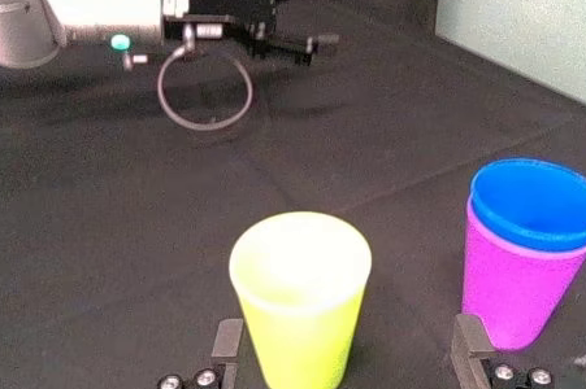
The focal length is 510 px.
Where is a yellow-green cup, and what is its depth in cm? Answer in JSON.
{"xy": [302, 263], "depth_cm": 26.4}
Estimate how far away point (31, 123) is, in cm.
50.0
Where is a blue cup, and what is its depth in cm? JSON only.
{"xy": [535, 202], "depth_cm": 28.7}
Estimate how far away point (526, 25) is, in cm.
89.6
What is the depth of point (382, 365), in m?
0.28
